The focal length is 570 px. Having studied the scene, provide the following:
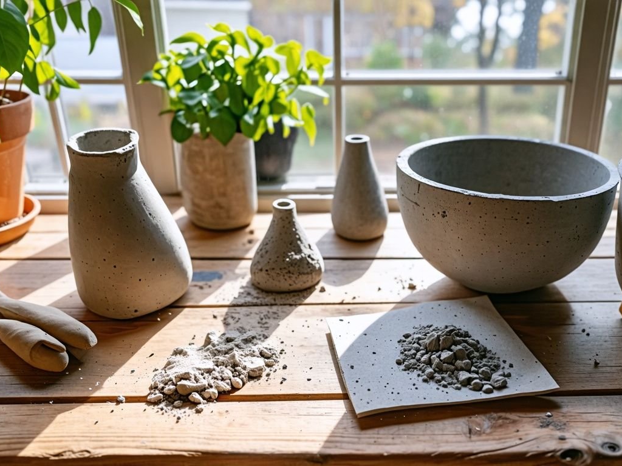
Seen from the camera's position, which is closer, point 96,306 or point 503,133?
point 96,306

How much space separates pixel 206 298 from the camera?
85cm

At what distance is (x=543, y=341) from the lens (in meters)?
0.72

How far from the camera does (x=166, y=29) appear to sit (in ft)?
3.58

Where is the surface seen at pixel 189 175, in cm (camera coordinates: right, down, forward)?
(-21, -10, 103)

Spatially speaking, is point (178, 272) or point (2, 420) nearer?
point (2, 420)

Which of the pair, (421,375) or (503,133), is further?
(503,133)

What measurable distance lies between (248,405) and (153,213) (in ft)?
0.94

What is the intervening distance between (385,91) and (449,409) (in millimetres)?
691

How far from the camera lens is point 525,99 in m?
1.11

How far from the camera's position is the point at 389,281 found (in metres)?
0.88

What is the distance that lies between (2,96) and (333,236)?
0.62 meters

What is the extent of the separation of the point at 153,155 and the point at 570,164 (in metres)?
0.77

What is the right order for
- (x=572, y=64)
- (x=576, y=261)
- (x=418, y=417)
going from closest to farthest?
1. (x=418, y=417)
2. (x=576, y=261)
3. (x=572, y=64)

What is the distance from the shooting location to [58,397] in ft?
2.16

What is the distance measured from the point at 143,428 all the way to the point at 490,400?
37cm

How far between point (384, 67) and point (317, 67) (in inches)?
7.1

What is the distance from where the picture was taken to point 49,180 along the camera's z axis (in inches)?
48.8

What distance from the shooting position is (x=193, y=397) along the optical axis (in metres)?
0.64

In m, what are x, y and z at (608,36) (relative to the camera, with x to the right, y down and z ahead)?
(0.54, -0.36, 1.01)

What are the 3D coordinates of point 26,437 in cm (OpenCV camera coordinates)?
(-29, 21, 61)

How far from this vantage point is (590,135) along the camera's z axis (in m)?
1.09

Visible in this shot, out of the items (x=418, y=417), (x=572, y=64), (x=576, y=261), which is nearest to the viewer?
(x=418, y=417)
